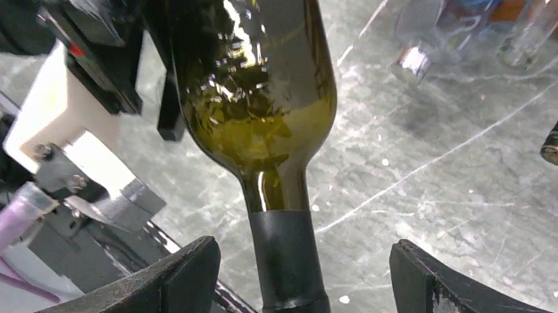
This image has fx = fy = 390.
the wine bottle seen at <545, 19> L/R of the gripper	right
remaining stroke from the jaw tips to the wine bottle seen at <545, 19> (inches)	8.4
